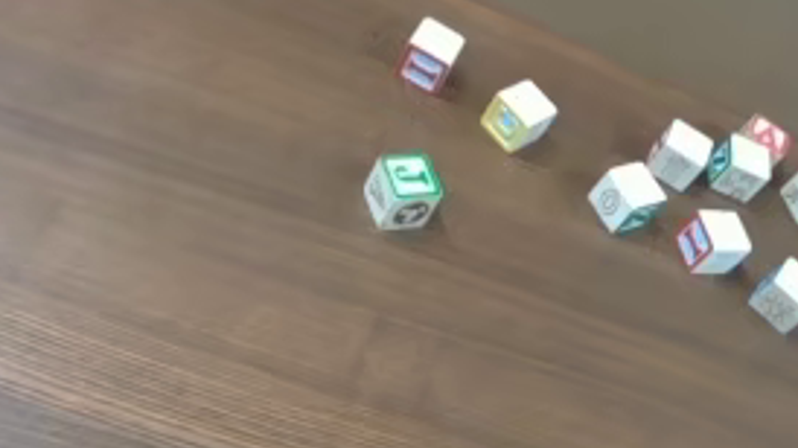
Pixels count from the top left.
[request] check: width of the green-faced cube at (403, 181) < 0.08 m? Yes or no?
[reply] Yes
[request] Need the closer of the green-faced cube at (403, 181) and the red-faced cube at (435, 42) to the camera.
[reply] The green-faced cube
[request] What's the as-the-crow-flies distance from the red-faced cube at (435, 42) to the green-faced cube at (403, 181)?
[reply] Roughly 11.8 cm
